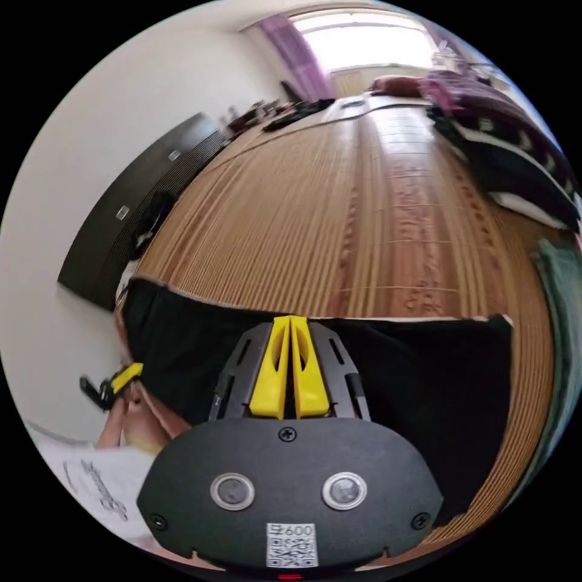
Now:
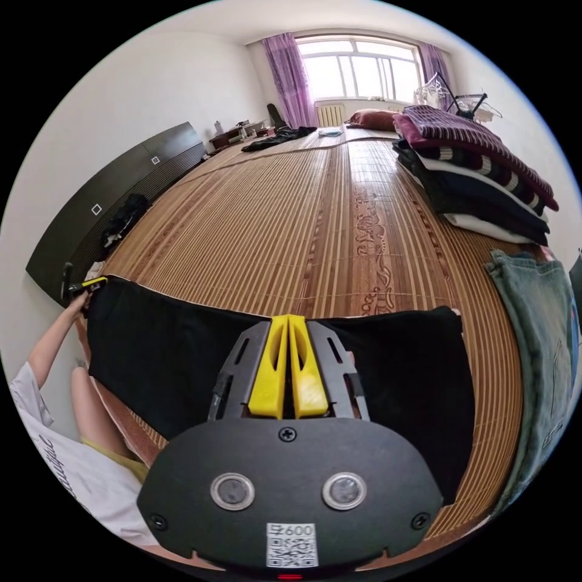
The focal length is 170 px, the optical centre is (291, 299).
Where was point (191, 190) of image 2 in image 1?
[215, 179]
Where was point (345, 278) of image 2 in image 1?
[387, 270]
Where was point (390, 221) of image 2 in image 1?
[433, 200]
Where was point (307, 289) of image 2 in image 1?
[343, 280]
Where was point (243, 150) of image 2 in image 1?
[263, 131]
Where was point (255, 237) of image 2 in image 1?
[285, 224]
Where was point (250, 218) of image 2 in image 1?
[278, 203]
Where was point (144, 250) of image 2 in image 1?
[176, 245]
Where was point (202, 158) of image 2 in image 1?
[221, 145]
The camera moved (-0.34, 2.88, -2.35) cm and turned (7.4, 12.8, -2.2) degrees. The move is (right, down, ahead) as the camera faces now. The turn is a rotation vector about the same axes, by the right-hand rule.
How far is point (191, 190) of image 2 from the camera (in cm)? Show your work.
In image 1: (215, 179)
Lens distortion: too large to triangulate
Depth ~ 89.4 cm
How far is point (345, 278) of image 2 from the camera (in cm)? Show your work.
In image 1: (387, 270)
Lens distortion: too large to triangulate
Depth ~ 28.9 cm
